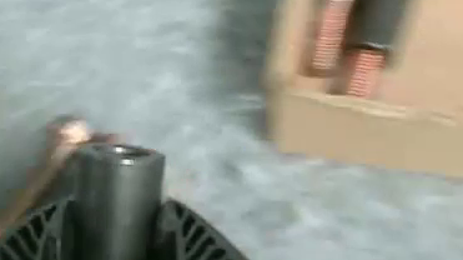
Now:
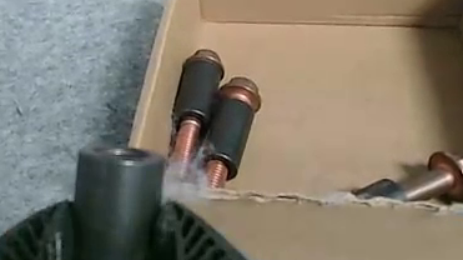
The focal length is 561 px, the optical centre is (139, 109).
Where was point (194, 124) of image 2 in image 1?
[347, 1]
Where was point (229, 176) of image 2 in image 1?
[386, 70]
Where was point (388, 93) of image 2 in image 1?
out of view
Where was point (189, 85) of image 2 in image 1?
out of view
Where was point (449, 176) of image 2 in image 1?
out of view
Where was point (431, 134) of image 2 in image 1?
out of view
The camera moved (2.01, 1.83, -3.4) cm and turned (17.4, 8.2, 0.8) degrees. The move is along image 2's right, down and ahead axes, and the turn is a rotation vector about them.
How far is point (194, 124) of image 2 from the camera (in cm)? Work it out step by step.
Same point in image 1: (347, 1)
Lens distortion: small
Without the rotation = (347, 1) rotated by (-17.4, -8.2, -0.8) degrees = (257, 172)
Parallax in x = 257 - 194 = 63 px
Pixels from centre = 257 - 139 = 118 px
Depth = (focal length * move right - pixels from centre * move ahead) / parallax = (561 * 2.01 - 118 * (-3.4)) / 63 = (1127.61 - (-401.2)) / 63 = 1528.81 / 63 = 24.3 cm
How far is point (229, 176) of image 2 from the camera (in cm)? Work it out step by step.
Same point in image 1: (386, 70)
Lens distortion: small
Without the rotation = (386, 70) rotated by (-17.4, -8.2, -0.8) degrees = (300, 238)
Parallax in x = 300 - 229 = 71 px
Pixels from centre = 300 - 139 = 161 px
Depth = (focal length * move right - pixels from centre * move ahead) / parallax = (561 * 2.01 - 161 * (-3.4)) / 71 = (1127.61 - (-547.4)) / 71 = 1675.01 / 71 = 23.6 cm
